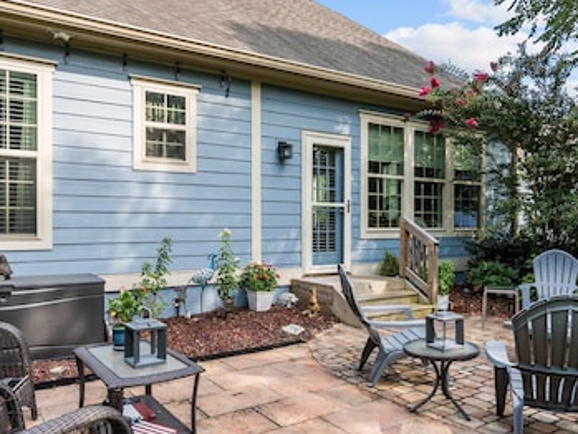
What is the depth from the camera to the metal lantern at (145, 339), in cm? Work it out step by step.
Edges: (140, 317), (140, 367)
Real size parallel to the image plane ≈ 30.5 cm
Apparent size = 367 - 317 = 50 px
Focal length ≈ 500 px
Distance = focal length * real size / apparent size = 500 * 30.5 / 50 = 305.0 cm
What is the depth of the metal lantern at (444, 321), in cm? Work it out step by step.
Edges: (425, 330), (464, 330)
Real size parallel to the image plane ≈ 30.2 cm
Apparent size = 464 - 425 = 39 px
Distance = focal length * real size / apparent size = 500 * 30.2 / 39 = 387.2 cm
